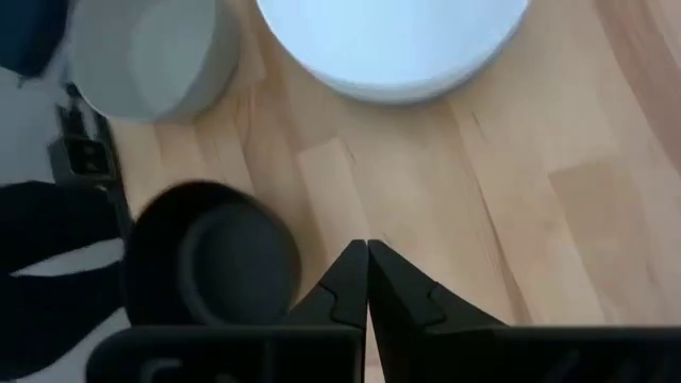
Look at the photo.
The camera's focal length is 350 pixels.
With x growing to the right, is centre_x minus the round white bowl near x=154, y=47's x greater than zero?
=> Yes.
Which half, top or bottom, does the round white bowl near x=154, y=47 occupy after the frame is given a three-quarter turn clockwise?
=> Bottom.
